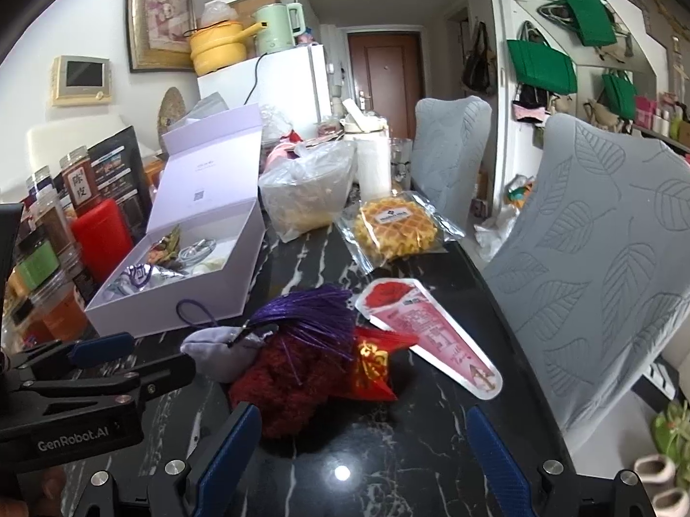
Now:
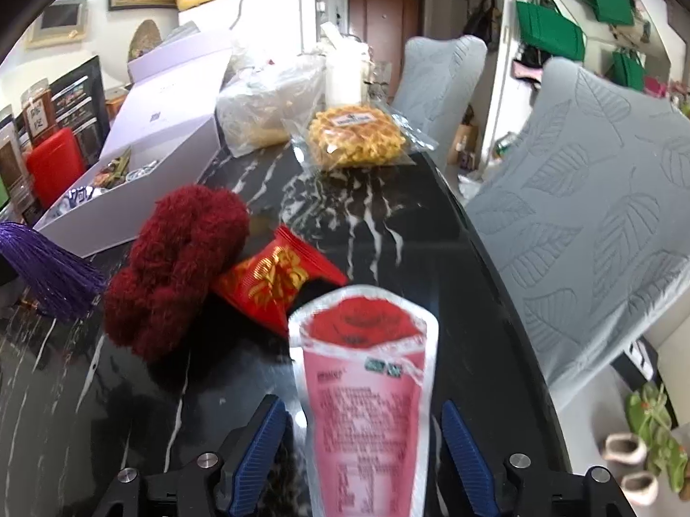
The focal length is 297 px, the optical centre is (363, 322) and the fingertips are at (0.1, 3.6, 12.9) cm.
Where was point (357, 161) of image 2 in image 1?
[400, 256]
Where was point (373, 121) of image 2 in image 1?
[410, 216]
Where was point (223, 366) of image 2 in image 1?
[325, 436]
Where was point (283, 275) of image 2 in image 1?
[372, 362]
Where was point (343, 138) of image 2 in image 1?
[388, 235]
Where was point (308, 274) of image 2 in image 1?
[387, 353]
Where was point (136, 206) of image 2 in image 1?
[208, 295]
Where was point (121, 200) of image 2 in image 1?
[195, 290]
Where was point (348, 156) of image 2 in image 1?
[393, 252]
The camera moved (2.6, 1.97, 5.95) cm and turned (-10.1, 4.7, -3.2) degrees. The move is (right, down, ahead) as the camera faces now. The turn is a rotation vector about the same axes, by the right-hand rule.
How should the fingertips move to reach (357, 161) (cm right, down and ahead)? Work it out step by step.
Same point in image 1: (400, 256)
Lens distortion: too large to triangulate
Depth ≈ 23.6 cm
Right of the camera ≈ -0.6 cm
Down from the camera ≈ -14.2 cm
Offset = (right, down, depth) − fingertips = (-0.6, -14.2, 23.6) − (0.1, 3.6, 12.9) = (-0.7, -17.8, 10.7) cm
Between the fingers? no
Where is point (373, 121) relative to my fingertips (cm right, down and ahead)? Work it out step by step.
Same point in image 1: (410, 216)
Lens distortion: too large to triangulate
Depth ≈ 23.3 cm
Right of the camera ≈ 0.9 cm
Down from the camera ≈ -18.9 cm
Offset = (right, down, depth) − fingertips = (0.9, -18.9, 23.3) − (0.1, 3.6, 12.9) = (0.8, -22.5, 10.4) cm
Between the fingers? no
